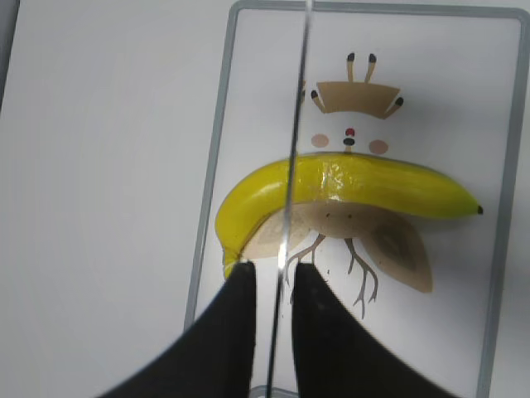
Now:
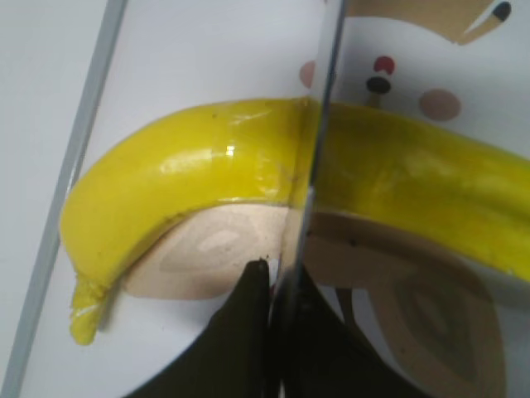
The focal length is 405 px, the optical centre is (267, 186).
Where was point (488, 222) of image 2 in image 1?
[395, 194]
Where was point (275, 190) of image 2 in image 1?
[309, 196]
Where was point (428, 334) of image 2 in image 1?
[391, 253]
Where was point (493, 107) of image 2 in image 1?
[402, 144]
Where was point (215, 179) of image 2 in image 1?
[283, 193]
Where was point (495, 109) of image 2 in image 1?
[403, 145]
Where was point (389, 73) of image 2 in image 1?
[353, 135]
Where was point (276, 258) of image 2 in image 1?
[313, 228]
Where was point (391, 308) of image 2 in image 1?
[371, 244]
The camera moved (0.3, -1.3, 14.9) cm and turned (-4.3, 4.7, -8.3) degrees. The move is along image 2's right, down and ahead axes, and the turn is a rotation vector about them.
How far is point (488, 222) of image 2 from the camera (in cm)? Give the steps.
Match in image 1: (395, 194)
Lens distortion: small
Without the rotation = (395, 194) rotated by (4.3, -4.7, 8.3) degrees = (359, 179)
Shift in x = 359 - 488 = -129 px
Pixels from centre = 359 - 267 = 92 px
Depth = (focal length × move right - pixels from centre × move ahead) / shift = (405 × 0.3 - 92 × 14.9) / (-129) = (121.5 - 1370.8) / (-129) = -1249.3 / (-129) = 9.7 cm
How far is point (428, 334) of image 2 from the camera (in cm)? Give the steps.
Match in image 1: (391, 253)
Lens distortion: small
Without the rotation = (391, 253) rotated by (4.3, -4.7, 8.3) degrees = (346, 235)
Shift in y = 235 - 334 = -99 px
Pixels from centre = 235 - 186 = 49 px
Depth = (focal length × move down - pixels from centre × move ahead) / shift = (405 × (-1.3) - 49 × 14.9) / (-99) = (-526.5 - 730.1) / (-99) = -1256.6 / (-99) = 12.7 cm
